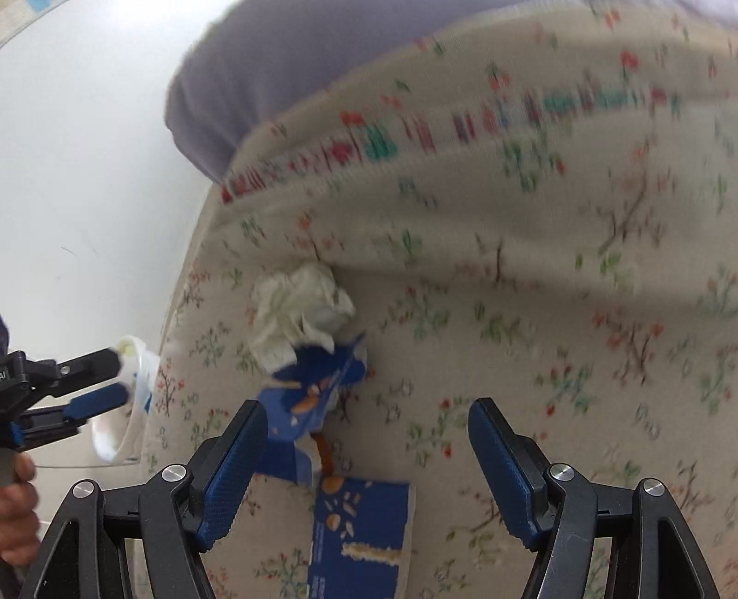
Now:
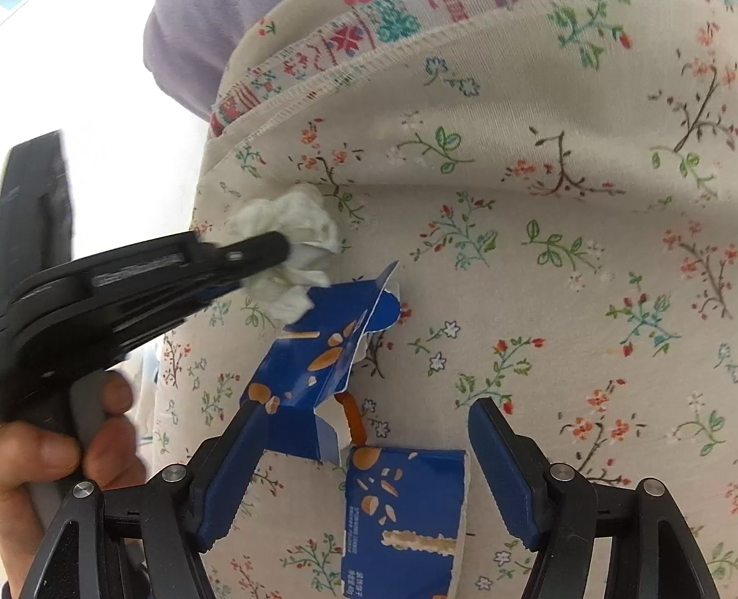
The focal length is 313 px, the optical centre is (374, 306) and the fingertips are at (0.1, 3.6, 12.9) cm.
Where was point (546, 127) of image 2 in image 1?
[489, 237]
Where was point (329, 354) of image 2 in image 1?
[307, 400]
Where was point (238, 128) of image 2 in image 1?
[245, 203]
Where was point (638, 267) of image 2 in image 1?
[566, 342]
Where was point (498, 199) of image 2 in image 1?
[452, 286]
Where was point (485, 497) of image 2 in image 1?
[426, 522]
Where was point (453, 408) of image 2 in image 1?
[404, 450]
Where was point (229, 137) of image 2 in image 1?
[236, 208]
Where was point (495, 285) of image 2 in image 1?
[444, 354]
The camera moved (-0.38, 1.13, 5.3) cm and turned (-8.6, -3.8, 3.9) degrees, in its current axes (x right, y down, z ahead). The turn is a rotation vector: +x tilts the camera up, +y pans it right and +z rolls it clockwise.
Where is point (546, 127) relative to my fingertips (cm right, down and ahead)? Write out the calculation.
In image 1: (489, 237)
Lens distortion: too large to triangulate
Estimated depth ≈ 11.0 cm
Right of the camera ≈ 7.9 cm
Down from the camera ≈ -8.2 cm
From the fingertips = (right, down, depth) − fingertips = (7.9, -8.2, 11.0) − (0.1, 3.6, 12.9) = (7.8, -11.8, -1.9) cm
Is that point where the fingertips would close? no
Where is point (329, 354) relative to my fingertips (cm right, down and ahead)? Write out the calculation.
In image 1: (307, 400)
Lens distortion: small
Without the rotation = (307, 400) rotated by (8.6, 3.8, -3.9) degrees = (335, 353)
Disparity in x = 335 − 329 = 6 px, too small to triangulate
Estimated depth ≈ 14.5 cm
Right of the camera = (x − centre x) × depth / focal length = (329 − 374) × 14.5 / 313 = -2.1 cm
Down from the camera = (y − centre y) × depth / focal length = (354 − 306) × 14.5 / 313 = 2.2 cm
From the fingertips = (right, down, depth) − fingertips = (-2.1, 2.2, 14.5) − (0.1, 3.6, 12.9) = (-2.2, -1.4, 1.6) cm
Is that point where the fingertips would close? no
